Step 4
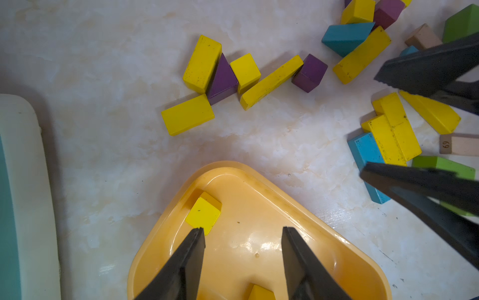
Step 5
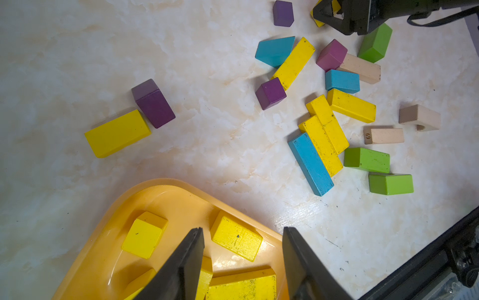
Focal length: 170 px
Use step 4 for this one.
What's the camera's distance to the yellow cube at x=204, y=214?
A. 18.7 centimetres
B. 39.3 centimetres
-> A. 18.7 centimetres
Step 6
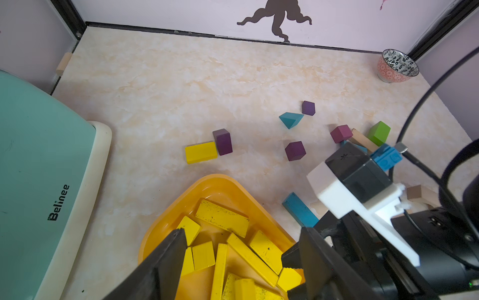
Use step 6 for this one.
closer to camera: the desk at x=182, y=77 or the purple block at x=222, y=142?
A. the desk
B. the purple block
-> B. the purple block
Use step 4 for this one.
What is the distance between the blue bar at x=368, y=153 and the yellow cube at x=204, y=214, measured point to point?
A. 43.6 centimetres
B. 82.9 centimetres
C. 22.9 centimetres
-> C. 22.9 centimetres
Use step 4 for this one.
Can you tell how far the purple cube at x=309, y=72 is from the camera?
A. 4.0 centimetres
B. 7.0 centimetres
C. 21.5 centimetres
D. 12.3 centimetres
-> C. 21.5 centimetres
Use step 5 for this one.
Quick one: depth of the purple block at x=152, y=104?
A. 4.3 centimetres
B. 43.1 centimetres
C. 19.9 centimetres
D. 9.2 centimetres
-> C. 19.9 centimetres
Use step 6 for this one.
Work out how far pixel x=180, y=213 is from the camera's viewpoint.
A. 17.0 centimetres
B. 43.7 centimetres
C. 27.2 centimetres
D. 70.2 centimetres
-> C. 27.2 centimetres
